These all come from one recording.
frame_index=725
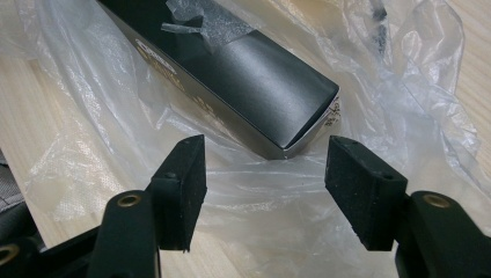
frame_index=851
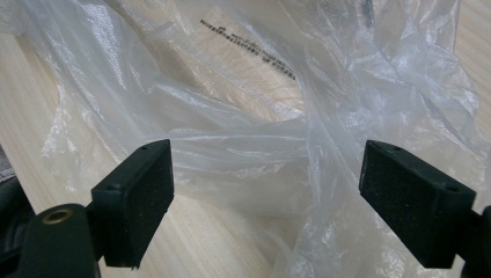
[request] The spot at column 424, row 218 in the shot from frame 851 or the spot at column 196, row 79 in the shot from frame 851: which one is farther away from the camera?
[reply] spot at column 196, row 79 in the shot from frame 851
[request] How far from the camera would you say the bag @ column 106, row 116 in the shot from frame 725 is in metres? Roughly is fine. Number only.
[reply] 0.20
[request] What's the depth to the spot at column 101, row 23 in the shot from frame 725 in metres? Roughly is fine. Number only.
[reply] 0.22
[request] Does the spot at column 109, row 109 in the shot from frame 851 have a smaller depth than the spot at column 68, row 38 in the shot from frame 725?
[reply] Yes.
